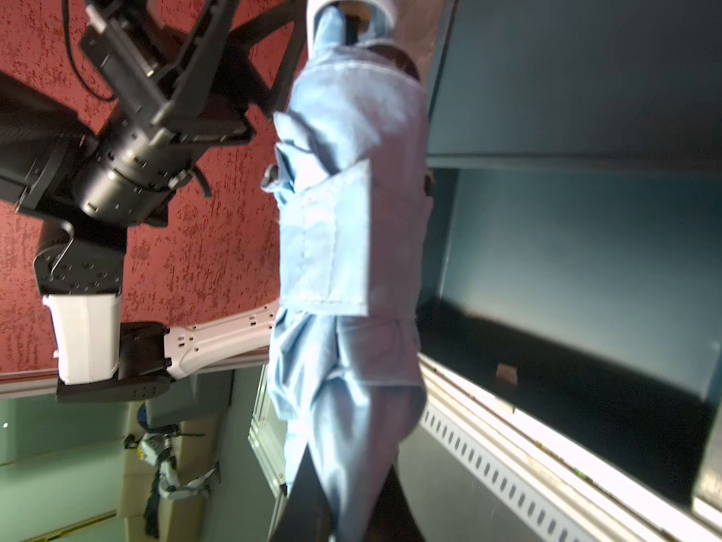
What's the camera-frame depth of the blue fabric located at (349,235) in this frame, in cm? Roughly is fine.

Approximately 7 cm

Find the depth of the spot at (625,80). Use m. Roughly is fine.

Approximately 0.15 m

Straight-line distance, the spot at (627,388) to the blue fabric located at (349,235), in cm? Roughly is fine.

Approximately 22 cm

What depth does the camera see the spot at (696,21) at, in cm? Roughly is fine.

Approximately 13 cm

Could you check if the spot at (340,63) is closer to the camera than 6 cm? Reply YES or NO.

NO

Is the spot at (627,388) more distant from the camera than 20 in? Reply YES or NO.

NO

